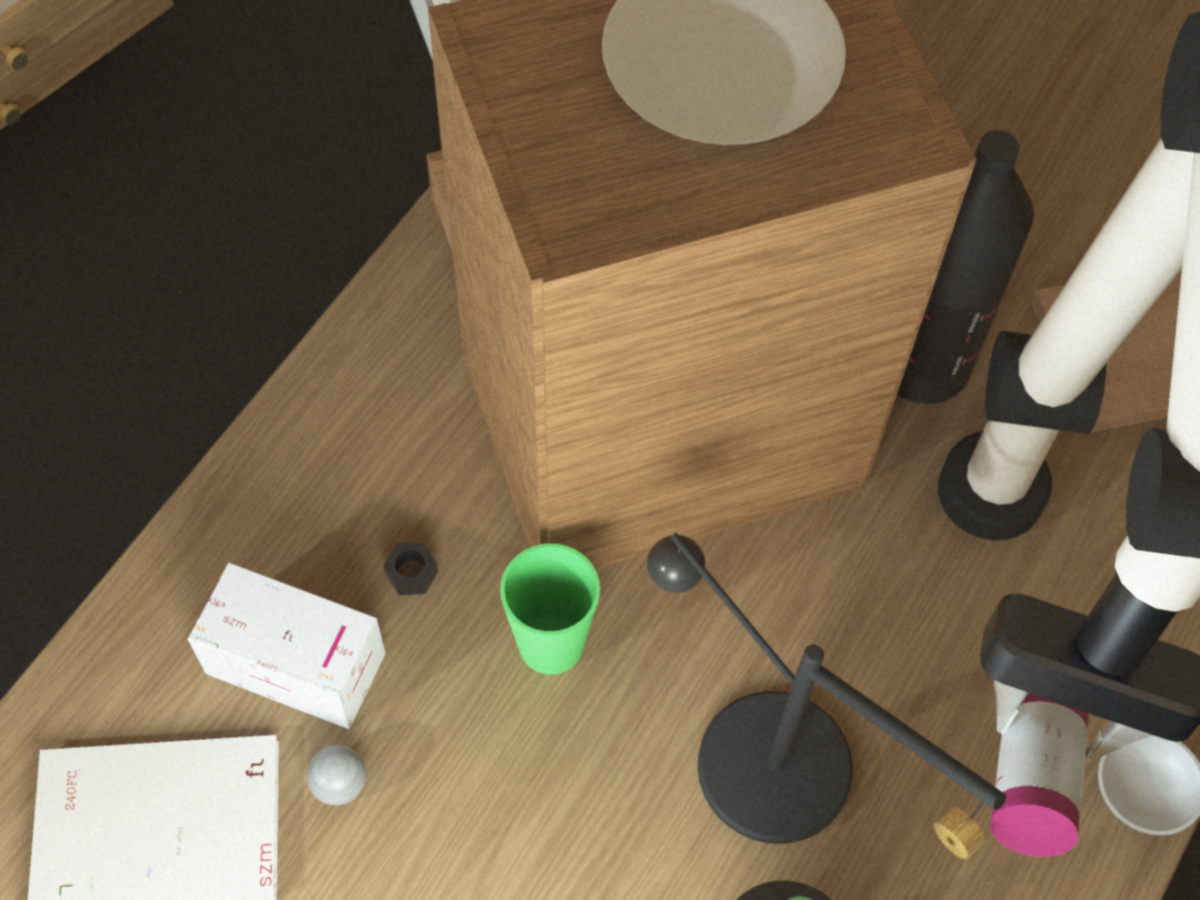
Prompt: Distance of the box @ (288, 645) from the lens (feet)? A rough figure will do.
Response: 4

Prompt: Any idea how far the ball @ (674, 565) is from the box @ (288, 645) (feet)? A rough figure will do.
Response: 1

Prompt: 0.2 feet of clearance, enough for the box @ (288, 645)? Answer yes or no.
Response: No.

